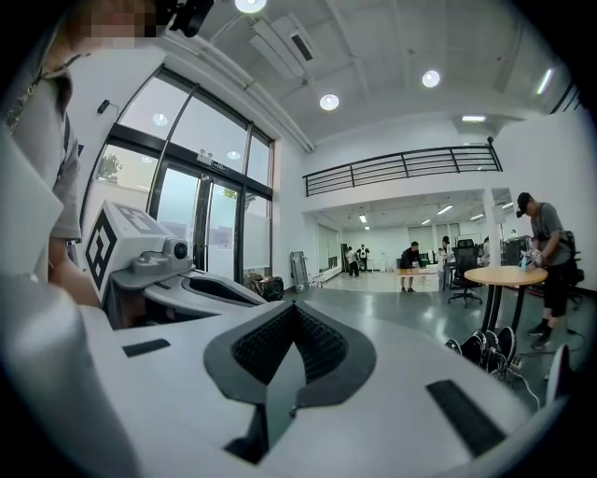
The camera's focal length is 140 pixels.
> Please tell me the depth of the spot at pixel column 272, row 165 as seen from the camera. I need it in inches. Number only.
154.2
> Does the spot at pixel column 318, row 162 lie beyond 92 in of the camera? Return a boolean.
True
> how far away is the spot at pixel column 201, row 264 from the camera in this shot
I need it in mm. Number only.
2128
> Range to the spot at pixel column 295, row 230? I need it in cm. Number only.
418.9
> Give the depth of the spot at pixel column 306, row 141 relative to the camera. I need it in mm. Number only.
4434
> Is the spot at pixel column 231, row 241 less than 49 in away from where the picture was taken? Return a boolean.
False
